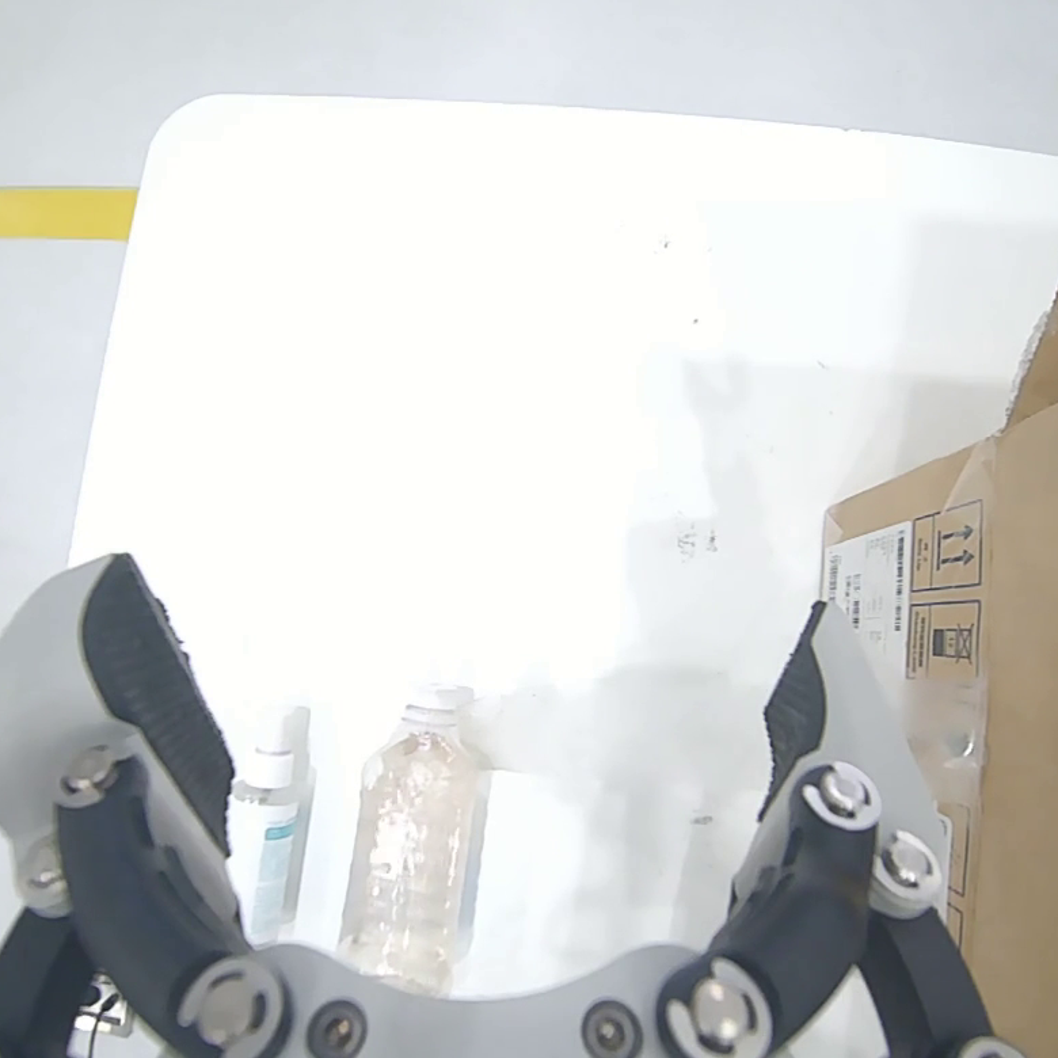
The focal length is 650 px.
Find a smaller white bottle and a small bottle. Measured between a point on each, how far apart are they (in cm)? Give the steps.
Smaller white bottle: at (262, 800), depth ≈ 37.8 cm
Small bottle: at (418, 786), depth ≈ 37.6 cm
Gap in the image plane ≈ 9.3 cm
Depth gap = 37.8 - 37.6 = 0.2 cm
Distance = sqrt(gap in the image plane^2 + depth gap^2) = sqrt(9.3^2 + 0.2^2) = 9.3 cm
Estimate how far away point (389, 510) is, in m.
0.417
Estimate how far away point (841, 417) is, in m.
0.395
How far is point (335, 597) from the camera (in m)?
0.416
